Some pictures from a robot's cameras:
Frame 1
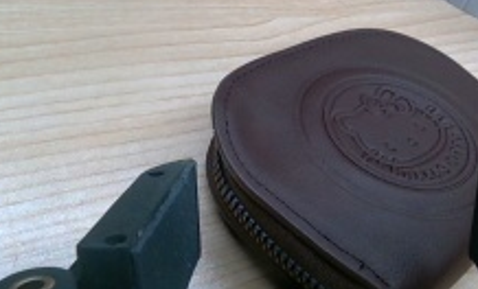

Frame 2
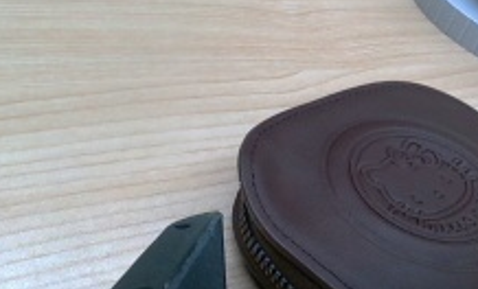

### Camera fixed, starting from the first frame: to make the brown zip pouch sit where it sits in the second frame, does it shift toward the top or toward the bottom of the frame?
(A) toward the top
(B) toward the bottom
(B) toward the bottom

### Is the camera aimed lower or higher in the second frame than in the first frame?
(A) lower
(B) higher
(B) higher

